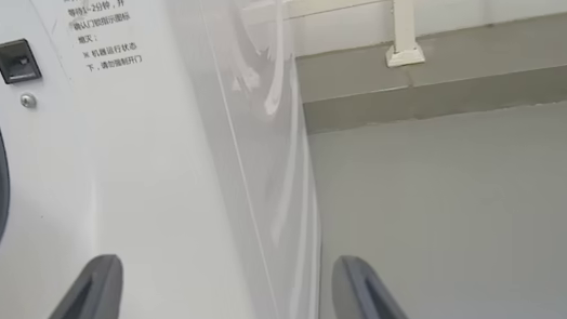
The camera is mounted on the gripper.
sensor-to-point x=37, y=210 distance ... 321 mm
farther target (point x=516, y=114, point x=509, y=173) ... point x=516, y=114
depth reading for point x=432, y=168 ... 891 mm
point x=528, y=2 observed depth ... 1080 mm
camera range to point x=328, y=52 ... 1116 mm
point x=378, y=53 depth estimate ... 1109 mm
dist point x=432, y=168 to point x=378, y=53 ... 317 mm
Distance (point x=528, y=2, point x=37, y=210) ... 1030 mm
